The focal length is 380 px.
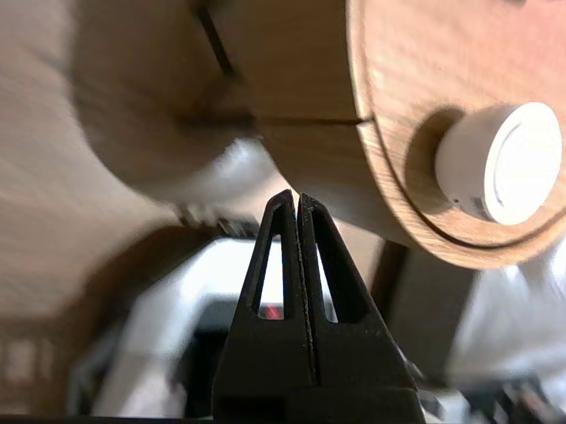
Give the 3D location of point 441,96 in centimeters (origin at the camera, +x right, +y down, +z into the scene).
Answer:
(10.9, -7.9, 27.1)

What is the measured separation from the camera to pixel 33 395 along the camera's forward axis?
2.504 feet

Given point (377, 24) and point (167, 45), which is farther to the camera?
point (167, 45)

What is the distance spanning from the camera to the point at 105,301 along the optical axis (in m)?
0.802

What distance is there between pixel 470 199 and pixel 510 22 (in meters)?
0.141

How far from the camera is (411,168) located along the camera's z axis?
271mm

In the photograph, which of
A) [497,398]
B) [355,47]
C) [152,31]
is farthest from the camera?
[152,31]

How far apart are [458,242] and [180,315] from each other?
1.411 feet

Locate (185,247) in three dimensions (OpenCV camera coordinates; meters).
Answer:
(-0.226, 0.080, 0.871)

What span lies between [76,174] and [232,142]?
1.129 ft

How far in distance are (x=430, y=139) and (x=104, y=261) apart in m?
0.724

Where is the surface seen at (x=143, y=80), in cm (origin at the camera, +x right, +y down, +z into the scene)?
(-29.5, -27.6, 79.5)

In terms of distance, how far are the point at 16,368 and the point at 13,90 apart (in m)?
0.548

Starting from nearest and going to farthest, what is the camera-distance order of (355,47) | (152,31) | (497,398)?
(355,47) → (497,398) → (152,31)

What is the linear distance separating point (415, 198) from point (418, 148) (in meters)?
0.035

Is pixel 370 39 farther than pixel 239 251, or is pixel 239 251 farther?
pixel 239 251

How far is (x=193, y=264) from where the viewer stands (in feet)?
1.912

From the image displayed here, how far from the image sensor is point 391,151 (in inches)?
10.26

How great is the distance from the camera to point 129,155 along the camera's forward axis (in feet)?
2.599

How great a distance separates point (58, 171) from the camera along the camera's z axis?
734mm

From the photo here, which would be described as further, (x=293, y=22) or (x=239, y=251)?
(x=239, y=251)

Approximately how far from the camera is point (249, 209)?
949 millimetres

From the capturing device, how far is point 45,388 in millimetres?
772
